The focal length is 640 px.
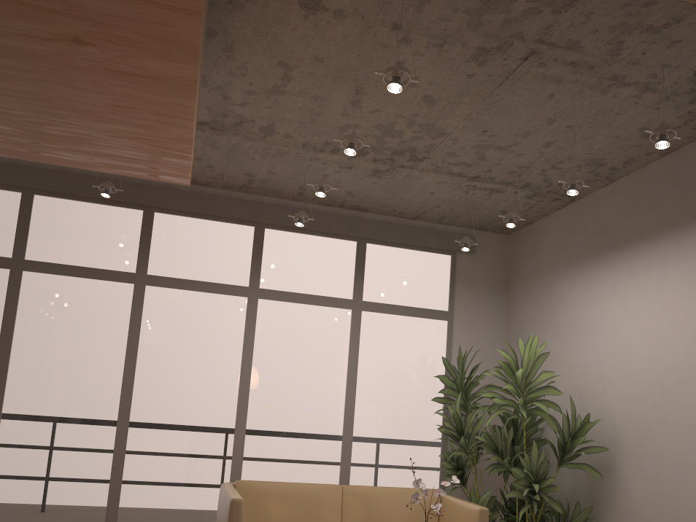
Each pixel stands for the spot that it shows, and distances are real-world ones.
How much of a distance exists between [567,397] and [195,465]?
3.32 meters

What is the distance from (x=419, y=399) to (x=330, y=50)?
12.0 feet

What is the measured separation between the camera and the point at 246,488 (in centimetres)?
453

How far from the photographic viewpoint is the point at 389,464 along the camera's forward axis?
606cm

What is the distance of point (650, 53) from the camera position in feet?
11.7

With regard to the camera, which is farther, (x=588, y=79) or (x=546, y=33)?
(x=588, y=79)

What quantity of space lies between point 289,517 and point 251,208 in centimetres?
294

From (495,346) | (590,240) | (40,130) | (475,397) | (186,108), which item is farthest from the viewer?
(495,346)

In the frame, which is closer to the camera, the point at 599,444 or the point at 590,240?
the point at 599,444

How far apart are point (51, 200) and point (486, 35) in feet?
13.5

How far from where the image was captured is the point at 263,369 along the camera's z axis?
5952 mm

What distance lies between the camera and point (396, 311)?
6.41 m

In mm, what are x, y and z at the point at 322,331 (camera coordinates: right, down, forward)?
(-250, 679, 6177)

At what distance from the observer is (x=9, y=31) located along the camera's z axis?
2.40 m

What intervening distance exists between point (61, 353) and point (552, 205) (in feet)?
15.0

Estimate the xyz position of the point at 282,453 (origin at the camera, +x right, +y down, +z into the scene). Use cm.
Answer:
(-61, 178, 583)

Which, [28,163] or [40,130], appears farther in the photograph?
[28,163]

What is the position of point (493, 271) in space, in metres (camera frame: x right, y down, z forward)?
(1.53, 0.11, 6.80)

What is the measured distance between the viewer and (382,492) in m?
4.77

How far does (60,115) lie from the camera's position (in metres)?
3.04

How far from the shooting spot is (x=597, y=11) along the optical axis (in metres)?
3.27

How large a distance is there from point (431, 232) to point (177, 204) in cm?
252

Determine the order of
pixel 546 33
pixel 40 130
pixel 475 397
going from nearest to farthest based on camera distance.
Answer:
pixel 40 130 < pixel 546 33 < pixel 475 397
